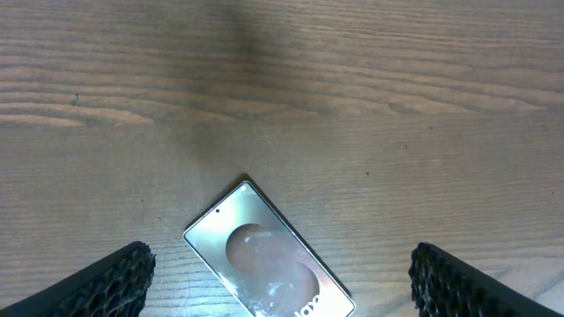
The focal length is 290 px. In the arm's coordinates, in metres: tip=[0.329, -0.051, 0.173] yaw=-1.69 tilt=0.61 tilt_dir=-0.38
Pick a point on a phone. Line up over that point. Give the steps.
Phone: at (243, 239)
Going straight down, the gripper lands at: (249, 219)
Offset right in the picture ≈ -0.005 m
Offset up in the picture ≈ -0.018 m
Picture right, in the arm's axes = (cos(yaw), sin(yaw)) = (cos(-1.69), sin(-1.69)) = (-0.119, -0.993)
Picture up, in the arm's axes = (-sin(yaw), cos(yaw)) = (0.993, -0.119)
Move = offset right × picture right + offset up × picture up = -0.005 × (-0.119, -0.993) + (-0.018) × (0.993, -0.119) = (-0.017, 0.007) m
New position = tip + move = (0.329, -0.051) + (-0.017, 0.007) = (0.312, -0.044) m
Length of the move = √((-0.017)² + 0.007²) = 0.018 m
Lined up to begin with (within 0.02 m)? 0.018 < 0.02, so yes
